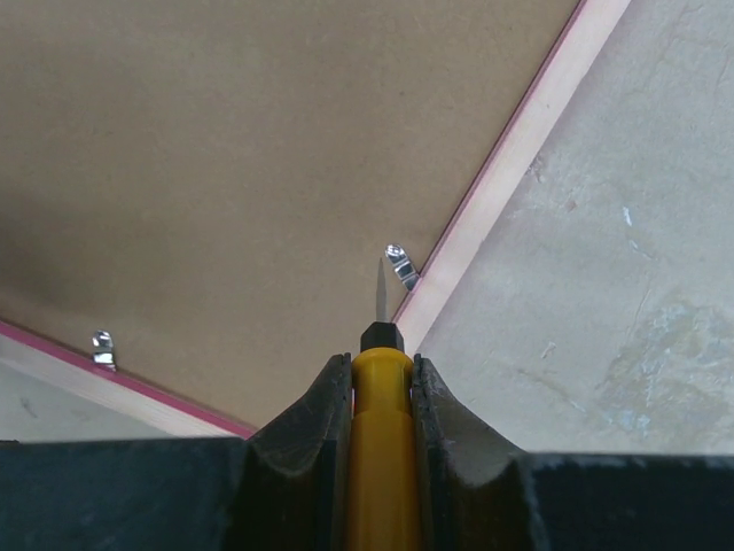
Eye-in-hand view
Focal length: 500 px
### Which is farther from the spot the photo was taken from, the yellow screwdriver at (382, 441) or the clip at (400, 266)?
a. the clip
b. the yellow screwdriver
a

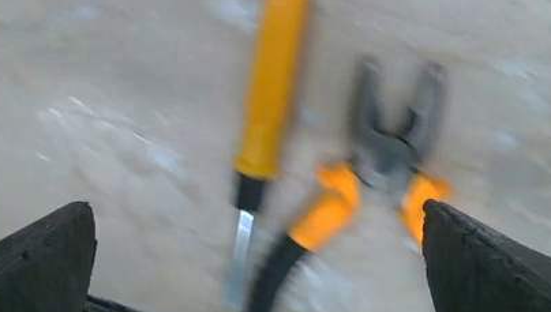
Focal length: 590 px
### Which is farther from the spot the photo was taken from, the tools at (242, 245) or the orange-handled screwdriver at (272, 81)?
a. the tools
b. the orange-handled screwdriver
a

